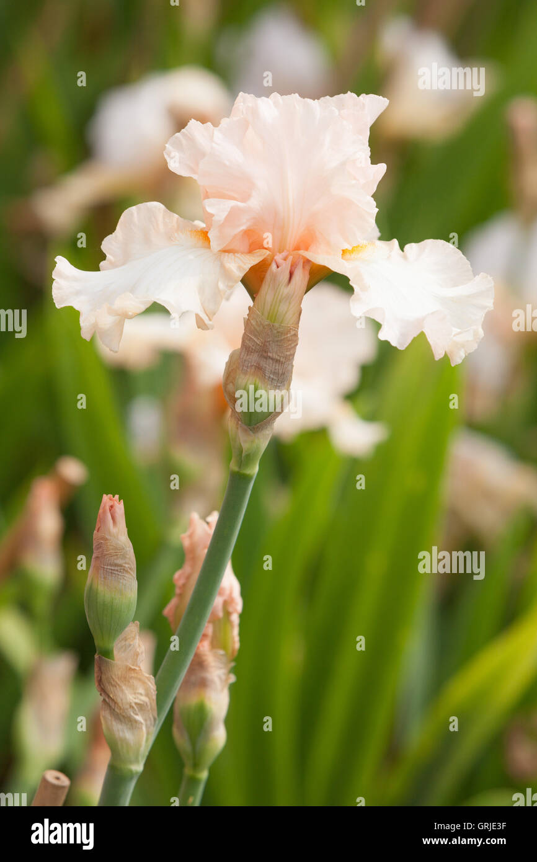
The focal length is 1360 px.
The actual length of the dried bud sheath at pixel <268, 348> is close to 45 millimeters.
The actual length of the peach iris flower at pixel <273, 214> is close to 117 millimeters.
The distance between the lens and the green stalk at pixel <192, 617> is 348 millimeters.
The width of the upright standard petal at pixel <285, 172> is 58 millimeters.
